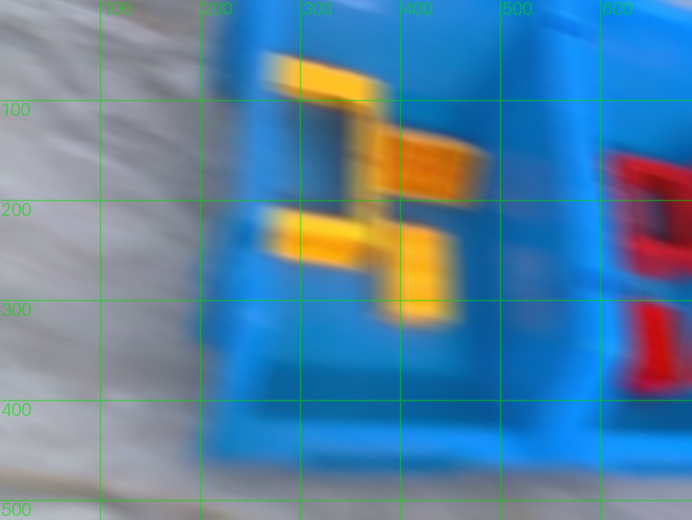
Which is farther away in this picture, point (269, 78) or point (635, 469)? point (635, 469)
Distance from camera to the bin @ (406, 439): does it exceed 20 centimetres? Yep.
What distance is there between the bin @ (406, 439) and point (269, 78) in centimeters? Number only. 15.6
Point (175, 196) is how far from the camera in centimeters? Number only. 42.7
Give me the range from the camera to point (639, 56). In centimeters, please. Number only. 45.5
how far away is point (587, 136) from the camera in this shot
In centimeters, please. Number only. 37.5
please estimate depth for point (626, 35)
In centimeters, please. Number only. 43.9
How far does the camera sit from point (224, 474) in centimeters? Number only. 38.3
